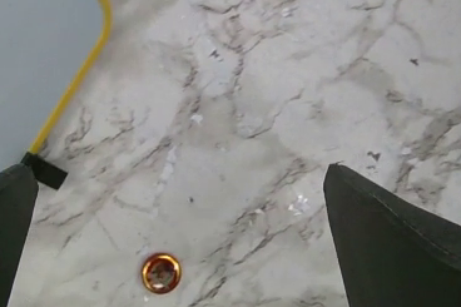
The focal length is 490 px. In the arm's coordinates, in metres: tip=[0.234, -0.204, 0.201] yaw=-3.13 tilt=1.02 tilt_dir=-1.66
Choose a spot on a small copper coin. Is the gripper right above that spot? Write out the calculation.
Small copper coin: at (160, 270)
Where the gripper would land: (147, 179)
Gap right in the picture ≈ 0.009 m
Gap up in the picture ≈ -0.059 m
Picture right, in the arm's axes = (cos(yaw), sin(yaw)) = (cos(-3.13), sin(-3.13)) = (-1.000, -0.012)
Picture up, in the arm's axes = (-sin(yaw), cos(yaw)) = (0.012, -1.000)
Move = gap right × picture right + gap up × picture up = 0.009 × (-1.000, -0.012) + (-0.059) × (0.012, -1.000) = (-0.010, 0.059) m
New position = tip + move = (0.234, -0.204) + (-0.010, 0.059) = (0.224, -0.145) m
Length of the move = √((-0.010)² + 0.059²) = 0.060 m
Lined up (within 0.02 m)? 0.060 ≥ 0.02, so no
